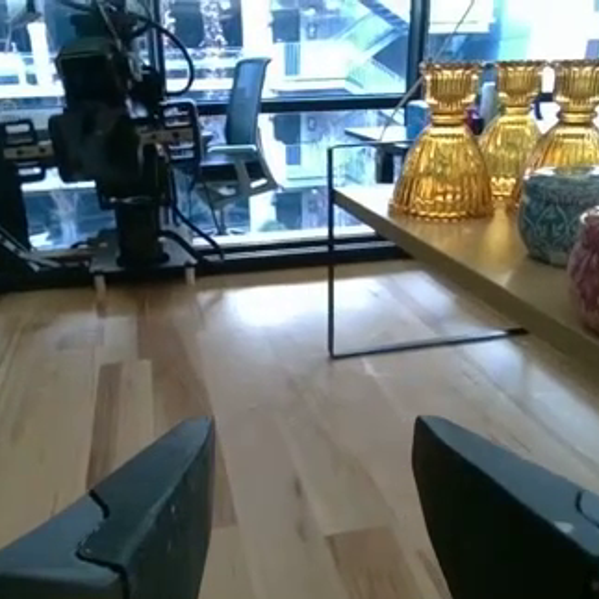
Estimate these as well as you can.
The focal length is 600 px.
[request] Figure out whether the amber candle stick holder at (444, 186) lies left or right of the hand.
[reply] Easy: right.
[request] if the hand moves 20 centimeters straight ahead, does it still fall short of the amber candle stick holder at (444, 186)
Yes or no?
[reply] Yes
